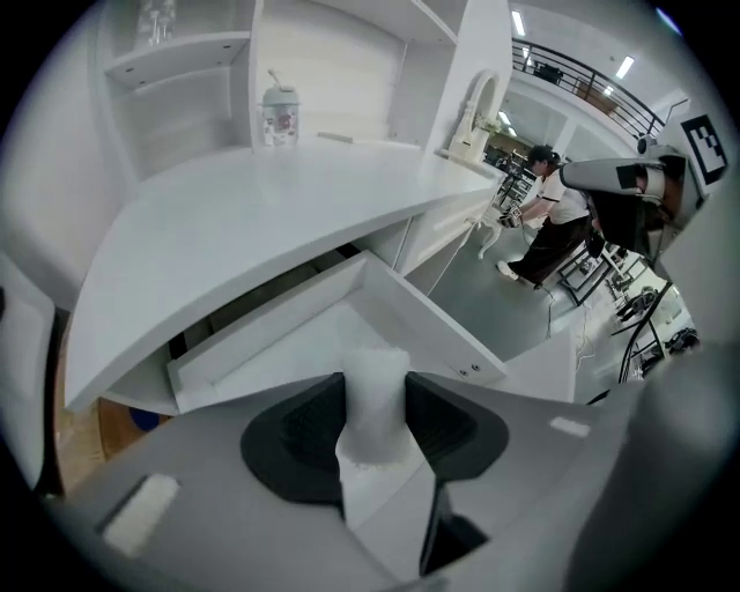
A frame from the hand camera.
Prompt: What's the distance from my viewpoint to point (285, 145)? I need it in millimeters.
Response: 320 mm

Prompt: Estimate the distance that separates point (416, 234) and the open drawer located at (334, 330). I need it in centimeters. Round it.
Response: 20 cm

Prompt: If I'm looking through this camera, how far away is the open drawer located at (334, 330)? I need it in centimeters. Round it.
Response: 28 cm

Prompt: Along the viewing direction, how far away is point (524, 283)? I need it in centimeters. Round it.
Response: 162 cm

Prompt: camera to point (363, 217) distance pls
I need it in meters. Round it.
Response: 0.14 m

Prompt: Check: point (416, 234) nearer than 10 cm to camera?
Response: no

